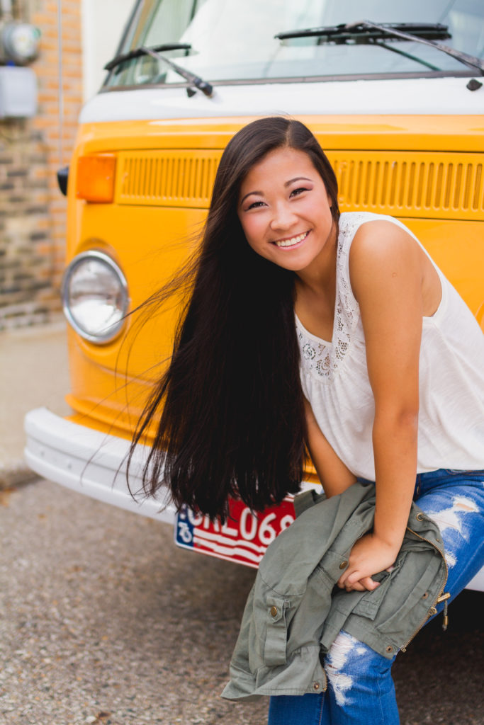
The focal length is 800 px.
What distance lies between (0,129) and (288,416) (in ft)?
15.6

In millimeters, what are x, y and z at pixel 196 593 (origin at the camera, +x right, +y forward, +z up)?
(-166, 2918, -845)

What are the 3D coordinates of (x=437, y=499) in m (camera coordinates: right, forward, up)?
(0.42, 1.72, -0.30)

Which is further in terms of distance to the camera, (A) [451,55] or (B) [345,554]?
(A) [451,55]

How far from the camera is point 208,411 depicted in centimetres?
195

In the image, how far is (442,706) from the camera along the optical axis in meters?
2.22

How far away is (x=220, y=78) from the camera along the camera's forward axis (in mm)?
2518

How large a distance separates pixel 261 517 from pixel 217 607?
85 cm

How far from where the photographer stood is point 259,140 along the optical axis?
161 centimetres

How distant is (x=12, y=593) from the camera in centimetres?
288

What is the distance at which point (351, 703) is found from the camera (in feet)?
5.13

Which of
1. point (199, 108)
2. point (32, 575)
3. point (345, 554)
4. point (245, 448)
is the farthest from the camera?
point (32, 575)

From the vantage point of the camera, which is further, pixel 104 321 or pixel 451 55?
pixel 104 321

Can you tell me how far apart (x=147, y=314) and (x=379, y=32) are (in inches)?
40.9

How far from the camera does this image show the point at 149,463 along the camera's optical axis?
7.14ft

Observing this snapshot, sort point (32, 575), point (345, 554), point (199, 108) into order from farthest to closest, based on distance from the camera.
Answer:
point (32, 575) → point (199, 108) → point (345, 554)

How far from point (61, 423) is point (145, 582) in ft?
2.52

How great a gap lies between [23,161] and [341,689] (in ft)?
17.4

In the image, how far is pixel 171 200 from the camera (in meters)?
2.30

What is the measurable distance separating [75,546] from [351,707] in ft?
6.38

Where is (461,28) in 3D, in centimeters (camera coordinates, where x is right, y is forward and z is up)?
(60, 217, 91)

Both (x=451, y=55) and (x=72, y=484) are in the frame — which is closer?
(x=451, y=55)

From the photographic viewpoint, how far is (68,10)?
6297mm
